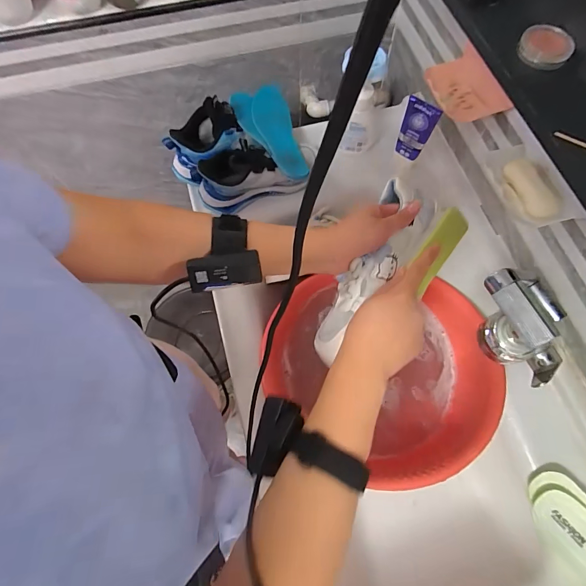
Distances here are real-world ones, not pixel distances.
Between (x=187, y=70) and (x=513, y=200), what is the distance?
0.661 metres

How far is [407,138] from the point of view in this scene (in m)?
0.633

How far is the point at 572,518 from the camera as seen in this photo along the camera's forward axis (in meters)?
0.465

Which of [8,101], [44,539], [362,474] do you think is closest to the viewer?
[44,539]

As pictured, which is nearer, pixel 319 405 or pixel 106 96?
pixel 319 405

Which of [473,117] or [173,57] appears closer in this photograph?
[473,117]

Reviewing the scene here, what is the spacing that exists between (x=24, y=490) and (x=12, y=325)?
90 millimetres

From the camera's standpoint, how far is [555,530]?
46.3 centimetres

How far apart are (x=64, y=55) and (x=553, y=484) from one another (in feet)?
3.429

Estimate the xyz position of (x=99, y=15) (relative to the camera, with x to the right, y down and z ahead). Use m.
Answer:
(-0.324, -0.469, 0.606)

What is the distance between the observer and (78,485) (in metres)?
0.218

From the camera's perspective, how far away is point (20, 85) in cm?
66.8

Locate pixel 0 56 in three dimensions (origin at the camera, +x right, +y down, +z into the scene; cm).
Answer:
(-49.8, -40.5, 62.4)

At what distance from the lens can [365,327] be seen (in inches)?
13.53

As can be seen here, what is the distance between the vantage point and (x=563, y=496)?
473 mm

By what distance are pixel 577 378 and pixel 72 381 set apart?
2.097ft

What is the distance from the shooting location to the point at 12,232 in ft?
0.755

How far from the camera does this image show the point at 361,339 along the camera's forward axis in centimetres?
33.9

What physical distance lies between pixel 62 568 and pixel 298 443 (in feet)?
0.558

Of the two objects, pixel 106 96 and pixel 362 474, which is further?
pixel 106 96

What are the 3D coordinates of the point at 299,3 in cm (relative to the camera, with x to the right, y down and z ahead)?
(1.4, -55.7, 67.2)

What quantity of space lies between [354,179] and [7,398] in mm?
673

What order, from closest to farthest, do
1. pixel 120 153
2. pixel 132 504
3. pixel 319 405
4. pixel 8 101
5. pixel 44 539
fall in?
pixel 44 539 < pixel 132 504 < pixel 319 405 < pixel 8 101 < pixel 120 153
